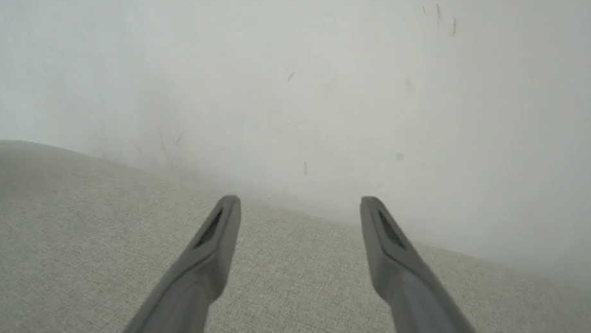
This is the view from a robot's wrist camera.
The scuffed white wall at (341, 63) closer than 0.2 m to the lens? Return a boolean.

False

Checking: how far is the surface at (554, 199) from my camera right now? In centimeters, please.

33.0 cm

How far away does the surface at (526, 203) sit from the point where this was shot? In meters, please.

0.342 m

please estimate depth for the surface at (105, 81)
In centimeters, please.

53.2 cm

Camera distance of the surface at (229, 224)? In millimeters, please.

95 mm

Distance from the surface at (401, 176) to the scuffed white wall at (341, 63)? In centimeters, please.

15.4 cm

